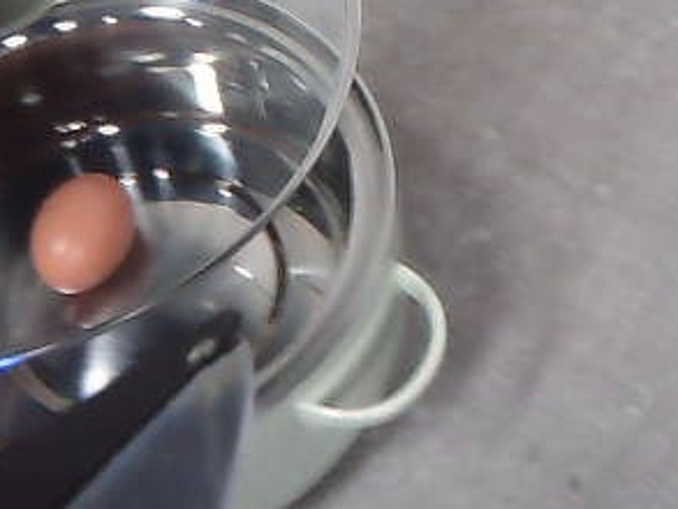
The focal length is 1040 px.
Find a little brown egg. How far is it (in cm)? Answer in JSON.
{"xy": [86, 234], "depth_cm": 46.2}
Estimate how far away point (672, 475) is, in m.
0.509
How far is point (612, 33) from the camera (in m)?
0.657
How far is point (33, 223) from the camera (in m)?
0.500
